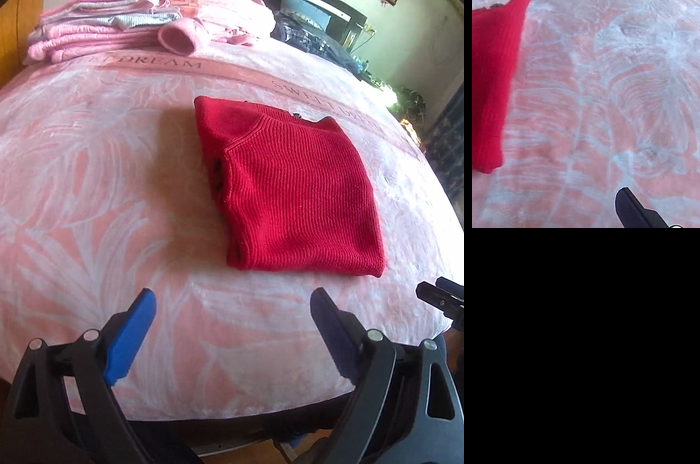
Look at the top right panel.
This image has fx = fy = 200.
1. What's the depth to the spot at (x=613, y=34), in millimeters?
I'd estimate 289 millimeters.
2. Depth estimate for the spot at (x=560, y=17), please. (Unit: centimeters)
That's 30.6 centimeters.
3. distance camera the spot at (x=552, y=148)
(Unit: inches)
The camera is 7.3 inches from the spot at (x=552, y=148).
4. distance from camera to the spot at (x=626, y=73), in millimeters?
Estimated at 247 millimeters.
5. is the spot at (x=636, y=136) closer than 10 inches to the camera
Yes
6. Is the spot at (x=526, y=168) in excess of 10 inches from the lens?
No
